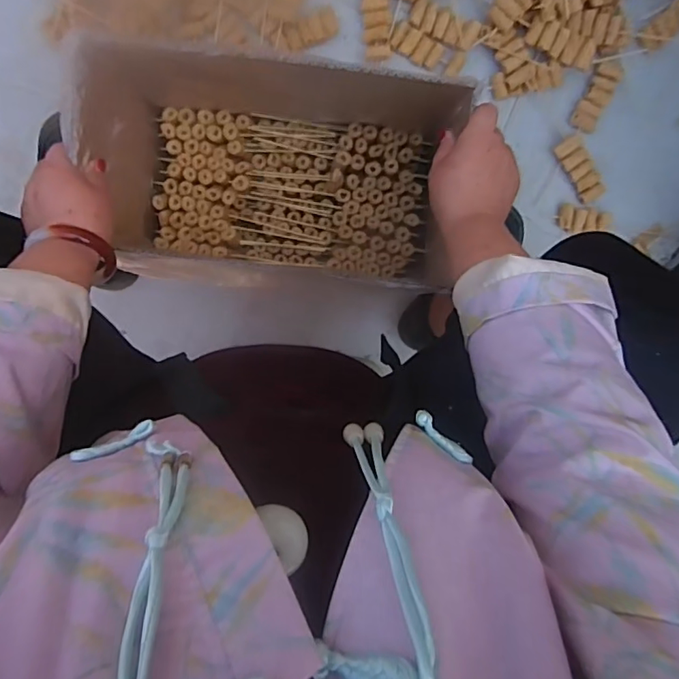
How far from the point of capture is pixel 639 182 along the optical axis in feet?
2.688

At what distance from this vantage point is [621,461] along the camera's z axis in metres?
0.288

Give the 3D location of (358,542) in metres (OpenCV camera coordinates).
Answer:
(0.009, 0.091, 0.237)

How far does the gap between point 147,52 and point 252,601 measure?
0.467 metres

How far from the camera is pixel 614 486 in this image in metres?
0.281

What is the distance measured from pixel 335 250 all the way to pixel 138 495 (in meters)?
0.487

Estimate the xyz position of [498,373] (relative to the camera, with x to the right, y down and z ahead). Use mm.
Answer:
(110, 23, 366)

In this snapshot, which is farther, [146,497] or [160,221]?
[160,221]

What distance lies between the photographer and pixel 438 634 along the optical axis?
0.205m

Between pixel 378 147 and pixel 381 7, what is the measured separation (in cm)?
23.2

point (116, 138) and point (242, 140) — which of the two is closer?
point (116, 138)

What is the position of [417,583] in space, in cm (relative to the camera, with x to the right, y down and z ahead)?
(3.2, 9.9, 21.6)

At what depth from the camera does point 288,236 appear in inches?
27.45

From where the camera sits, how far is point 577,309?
37.2 cm

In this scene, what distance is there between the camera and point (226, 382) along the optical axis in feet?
1.431

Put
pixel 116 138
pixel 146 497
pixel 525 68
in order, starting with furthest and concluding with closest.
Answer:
pixel 525 68, pixel 116 138, pixel 146 497

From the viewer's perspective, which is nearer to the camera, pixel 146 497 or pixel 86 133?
pixel 146 497

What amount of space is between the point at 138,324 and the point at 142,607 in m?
0.672

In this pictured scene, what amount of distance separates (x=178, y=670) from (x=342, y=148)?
59.3 cm

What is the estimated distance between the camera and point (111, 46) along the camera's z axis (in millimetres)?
471

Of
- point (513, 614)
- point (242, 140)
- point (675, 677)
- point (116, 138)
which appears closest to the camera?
point (675, 677)

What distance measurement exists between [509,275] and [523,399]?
10.0 cm

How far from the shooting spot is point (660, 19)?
75.9 centimetres
